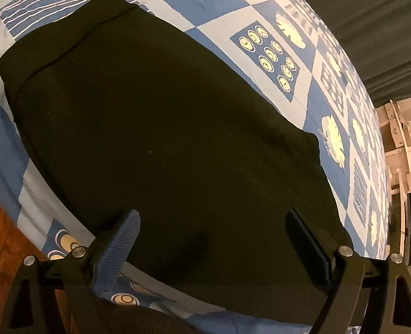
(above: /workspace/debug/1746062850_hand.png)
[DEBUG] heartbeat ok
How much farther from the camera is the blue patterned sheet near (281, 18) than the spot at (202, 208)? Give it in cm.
Estimated 29.2 cm.
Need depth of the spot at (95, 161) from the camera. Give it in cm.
11.3 cm from the camera.
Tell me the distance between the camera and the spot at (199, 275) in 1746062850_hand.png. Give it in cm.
The camera is 13.0 cm from the spot at (199, 275) in 1746062850_hand.png.
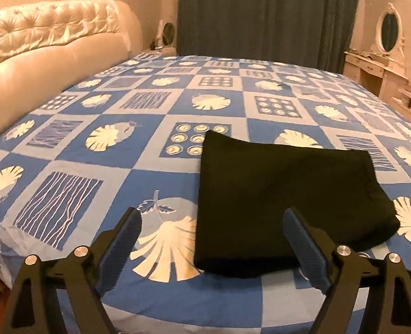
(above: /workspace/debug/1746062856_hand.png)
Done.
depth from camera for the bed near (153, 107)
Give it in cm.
Somewhere near 63.7 cm.
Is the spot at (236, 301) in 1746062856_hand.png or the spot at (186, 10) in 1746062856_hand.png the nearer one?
Should be the spot at (236, 301) in 1746062856_hand.png.
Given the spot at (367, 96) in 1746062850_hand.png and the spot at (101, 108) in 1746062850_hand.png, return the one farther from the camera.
The spot at (367, 96) in 1746062850_hand.png is further.
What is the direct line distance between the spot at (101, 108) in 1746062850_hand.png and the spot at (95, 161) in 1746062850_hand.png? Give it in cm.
It's about 3.8 cm.
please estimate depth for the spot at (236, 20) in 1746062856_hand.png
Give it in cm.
229.1 cm.
